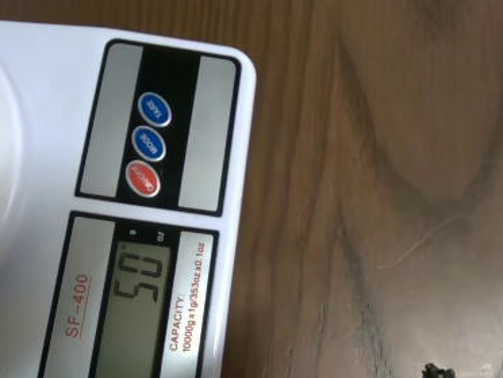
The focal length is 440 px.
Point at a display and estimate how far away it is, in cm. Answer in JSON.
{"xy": [138, 278], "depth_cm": 16.0}
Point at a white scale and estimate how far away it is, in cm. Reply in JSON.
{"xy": [61, 289], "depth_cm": 15.8}
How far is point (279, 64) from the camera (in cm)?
19.5
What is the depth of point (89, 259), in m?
0.160
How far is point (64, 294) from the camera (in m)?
0.157
